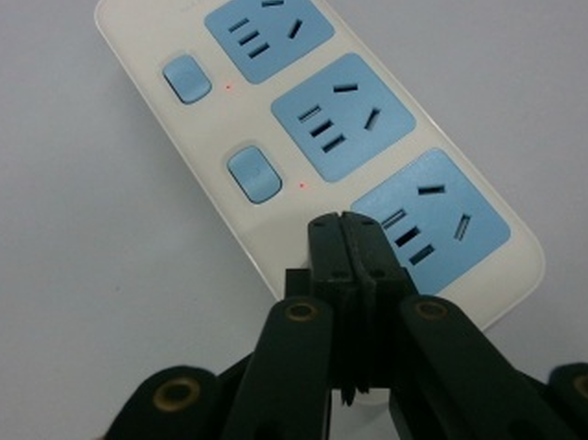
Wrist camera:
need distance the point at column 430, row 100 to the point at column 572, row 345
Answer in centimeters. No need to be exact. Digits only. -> 10
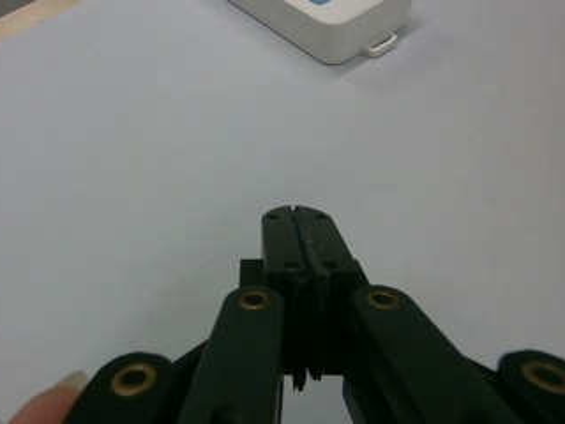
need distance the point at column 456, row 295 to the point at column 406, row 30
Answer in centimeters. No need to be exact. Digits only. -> 18
